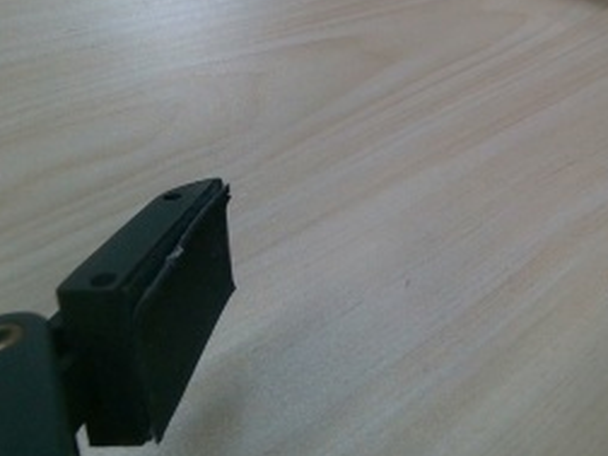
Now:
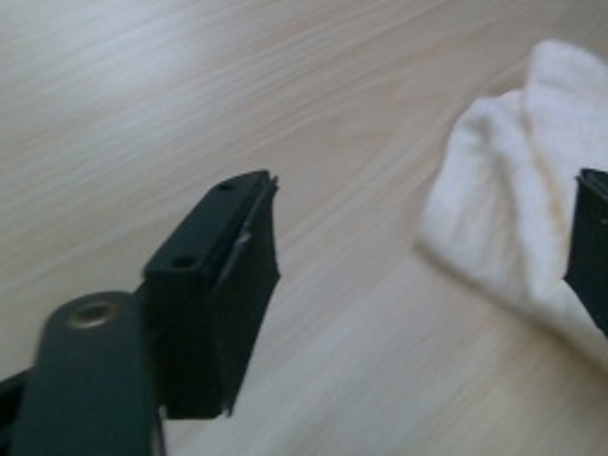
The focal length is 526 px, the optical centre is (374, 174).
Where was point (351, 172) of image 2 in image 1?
[493, 38]
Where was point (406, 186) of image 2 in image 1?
[542, 58]
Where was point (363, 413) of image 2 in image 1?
[513, 211]
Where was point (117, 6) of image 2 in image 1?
out of view
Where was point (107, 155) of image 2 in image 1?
out of view
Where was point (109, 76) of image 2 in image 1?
out of view
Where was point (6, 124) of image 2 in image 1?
out of view
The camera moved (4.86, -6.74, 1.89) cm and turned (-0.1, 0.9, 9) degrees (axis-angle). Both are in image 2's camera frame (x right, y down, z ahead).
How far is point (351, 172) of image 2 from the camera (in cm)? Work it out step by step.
In image 1: (493, 38)
Lens distortion: small
Without the rotation = (493, 38) rotated by (0.1, -0.9, -9) degrees = (462, 21)
Shift in y = 21 - 172 = -151 px
Pixels from centre = 21 - 174 = -153 px
Depth = (focal length * move down - pixels from centre * move ahead) / shift = (526 * (-6.74) - (-153) * 1.89) / (-151) = (-3545.24 - (-289.17)) / (-151) = -3256.07 / (-151) = 21.6 cm
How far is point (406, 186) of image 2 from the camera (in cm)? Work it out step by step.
In image 1: (542, 58)
Lens distortion: small
Without the rotation = (542, 58) rotated by (0.1, -0.9, -9) degrees = (513, 33)
Shift in y = 33 - 186 = -153 px
Pixels from centre = 33 - 174 = -141 px
Depth = (focal length * move down - pixels from centre * move ahead) / shift = (526 * (-6.74) - (-141) * 1.89) / (-153) = (-3545.24 - (-266.49)) / (-153) = -3278.75 / (-153) = 21.4 cm
